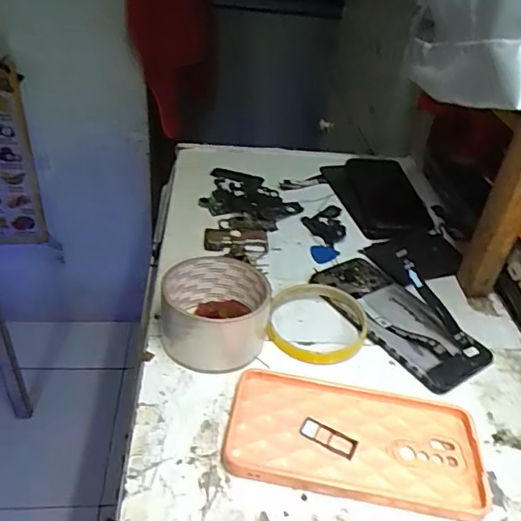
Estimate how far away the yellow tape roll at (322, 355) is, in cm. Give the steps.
Opposite edges: (267, 324), (367, 324)
Physical size ~ 8.4 cm
Size in the image = 367 - 267 = 100 px
Focal length ~ 510 px
Distance from the camera = focal length * physical size / size in the image = 510 * 8.4 / 100 = 42.8 cm
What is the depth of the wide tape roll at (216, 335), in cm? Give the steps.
Opposite edges: (215, 256), (215, 373)
Physical size ~ 9.1 cm
Size in the image = 373 - 256 = 117 px
Distance from the camera = focal length * physical size / size in the image = 510 * 9.1 / 117 = 39.7 cm
